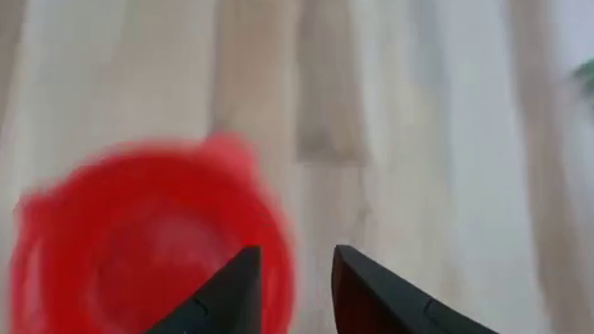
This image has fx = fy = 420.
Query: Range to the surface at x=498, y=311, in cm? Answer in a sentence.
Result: Seen from the camera, the surface at x=498, y=311 lies at a depth of 21.0 centimeters.
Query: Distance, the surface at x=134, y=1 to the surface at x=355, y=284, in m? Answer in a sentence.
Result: The real-world distance between the surface at x=134, y=1 and the surface at x=355, y=284 is approximately 0.188 meters.
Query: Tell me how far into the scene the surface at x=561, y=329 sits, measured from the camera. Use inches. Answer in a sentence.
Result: From the lens, the surface at x=561, y=329 is about 8.5 inches away.
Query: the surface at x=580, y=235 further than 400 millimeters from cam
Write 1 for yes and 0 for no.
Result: 0
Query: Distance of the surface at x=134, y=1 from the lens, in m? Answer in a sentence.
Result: Relative to the camera, the surface at x=134, y=1 sits at a depth of 0.206 meters.
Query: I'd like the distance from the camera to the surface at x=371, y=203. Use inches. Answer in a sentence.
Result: The range from the camera to the surface at x=371, y=203 is 8.2 inches.
